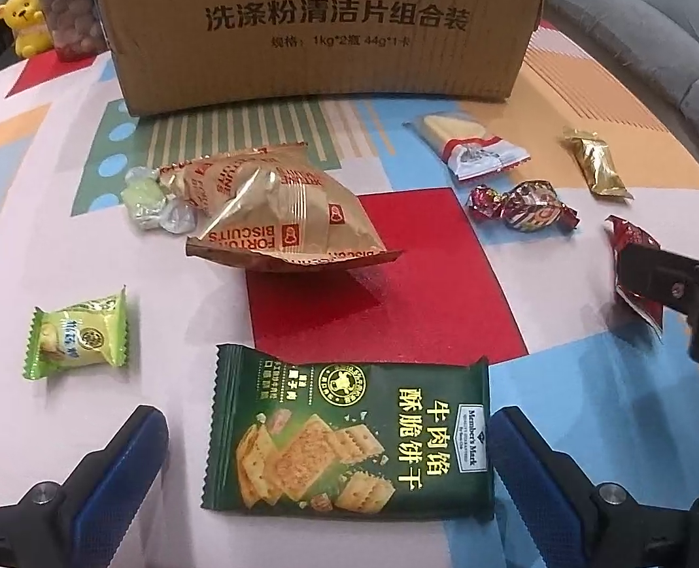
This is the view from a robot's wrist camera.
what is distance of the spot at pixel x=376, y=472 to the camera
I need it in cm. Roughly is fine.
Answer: 10 cm
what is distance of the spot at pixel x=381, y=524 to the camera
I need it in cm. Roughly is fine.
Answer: 10 cm
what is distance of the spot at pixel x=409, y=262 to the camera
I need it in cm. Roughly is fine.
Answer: 16 cm
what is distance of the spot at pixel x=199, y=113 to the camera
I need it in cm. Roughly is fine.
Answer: 20 cm
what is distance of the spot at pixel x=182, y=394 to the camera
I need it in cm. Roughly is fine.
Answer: 12 cm
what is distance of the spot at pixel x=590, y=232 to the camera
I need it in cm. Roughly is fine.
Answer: 18 cm
